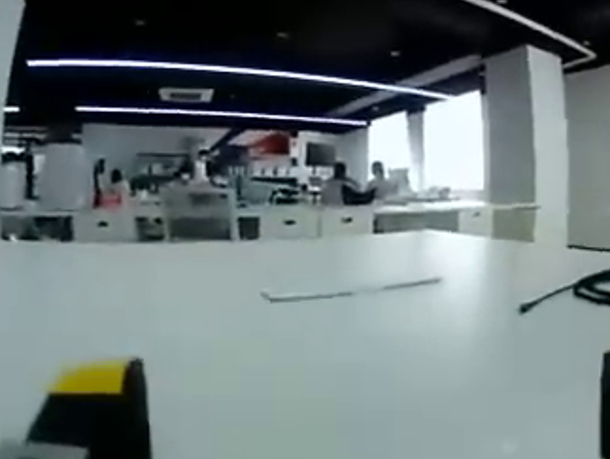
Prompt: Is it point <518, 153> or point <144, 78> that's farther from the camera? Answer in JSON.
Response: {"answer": "point <144, 78>"}

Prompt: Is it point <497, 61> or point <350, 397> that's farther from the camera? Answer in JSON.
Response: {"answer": "point <497, 61>"}

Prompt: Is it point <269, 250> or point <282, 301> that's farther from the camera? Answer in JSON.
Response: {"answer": "point <269, 250>"}

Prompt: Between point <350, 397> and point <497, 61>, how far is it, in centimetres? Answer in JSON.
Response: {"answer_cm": 530.9}

